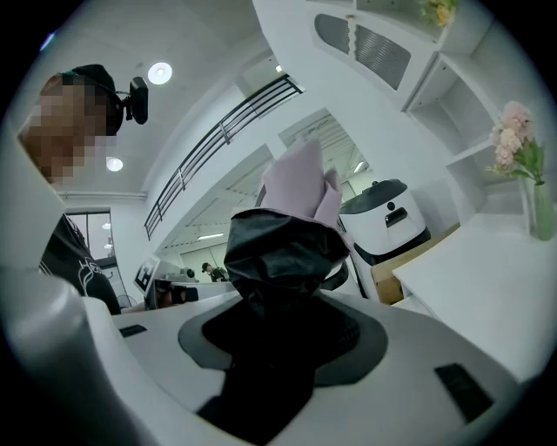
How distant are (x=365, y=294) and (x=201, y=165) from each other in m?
3.308

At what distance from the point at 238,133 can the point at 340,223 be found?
7.648ft

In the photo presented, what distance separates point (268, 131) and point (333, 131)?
5.424ft

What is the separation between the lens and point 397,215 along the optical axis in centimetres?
65.4

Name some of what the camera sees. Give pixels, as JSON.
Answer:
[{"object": "umbrella", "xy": [286, 235]}]

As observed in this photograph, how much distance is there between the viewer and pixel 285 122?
1.632m

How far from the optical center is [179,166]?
2.606m

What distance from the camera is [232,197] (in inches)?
123.83

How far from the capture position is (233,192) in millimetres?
2939

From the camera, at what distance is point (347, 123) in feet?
3.970

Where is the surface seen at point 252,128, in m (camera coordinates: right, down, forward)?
(-0.427, -1.516, 1.801)

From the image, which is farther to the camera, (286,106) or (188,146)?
(188,146)

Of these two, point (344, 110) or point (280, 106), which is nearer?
point (344, 110)

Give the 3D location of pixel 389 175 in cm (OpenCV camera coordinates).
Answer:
(108.3, -47.8, 103.4)

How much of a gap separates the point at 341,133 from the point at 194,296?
3678 millimetres

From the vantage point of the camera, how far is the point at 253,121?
199.9 cm

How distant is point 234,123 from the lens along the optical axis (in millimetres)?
2111

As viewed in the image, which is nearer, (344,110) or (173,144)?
(344,110)
